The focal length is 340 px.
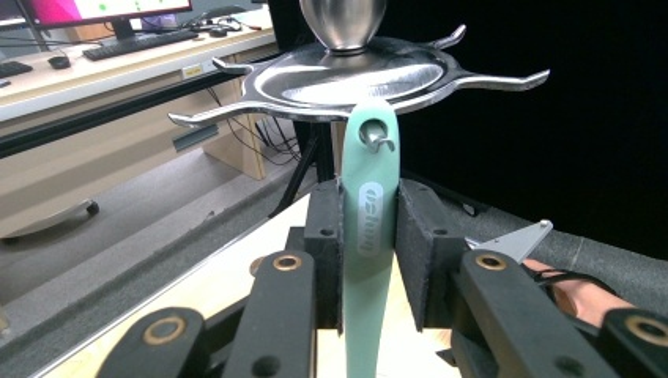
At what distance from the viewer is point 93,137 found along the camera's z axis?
49.64 inches

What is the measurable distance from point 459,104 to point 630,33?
0.51 meters

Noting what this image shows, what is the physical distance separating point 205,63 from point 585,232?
66.24 inches

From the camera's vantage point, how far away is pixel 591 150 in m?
1.13

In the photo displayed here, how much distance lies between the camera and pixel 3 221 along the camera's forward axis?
1.13 meters

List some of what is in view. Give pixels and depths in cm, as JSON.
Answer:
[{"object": "small metal hook", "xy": [378, 140], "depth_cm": 9.4}]

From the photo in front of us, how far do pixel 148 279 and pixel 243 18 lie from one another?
1466 millimetres

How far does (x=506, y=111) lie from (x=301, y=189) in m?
1.18

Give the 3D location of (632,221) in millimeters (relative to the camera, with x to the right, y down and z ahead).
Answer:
(1047, 112, 1190)

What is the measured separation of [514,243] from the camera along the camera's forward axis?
1.080ft

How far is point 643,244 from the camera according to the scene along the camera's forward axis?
1218mm

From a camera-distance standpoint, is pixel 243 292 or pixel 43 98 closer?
pixel 243 292

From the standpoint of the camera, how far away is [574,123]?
1108mm

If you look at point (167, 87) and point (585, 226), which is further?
point (585, 226)

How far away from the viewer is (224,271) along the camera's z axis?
57.5 cm

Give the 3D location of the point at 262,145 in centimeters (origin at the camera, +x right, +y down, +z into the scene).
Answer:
(-47.8, -29.0, 227.2)

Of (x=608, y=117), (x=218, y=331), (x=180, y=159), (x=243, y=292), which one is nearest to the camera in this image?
(x=218, y=331)

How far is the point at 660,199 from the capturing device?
1.10m
